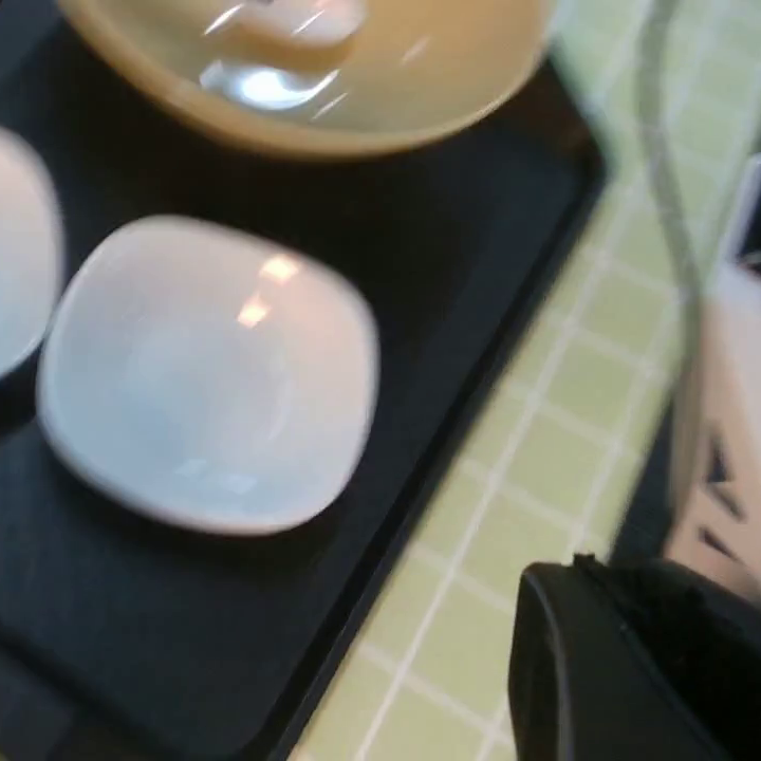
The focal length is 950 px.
**What's the small white plate at <209, 371>'s width? Tell me briefly.**
About 129 mm, judging by the image.

**Depth of the small white plate at <209, 371> from the viewer? Tell me briefly.**
395 mm, roughly.

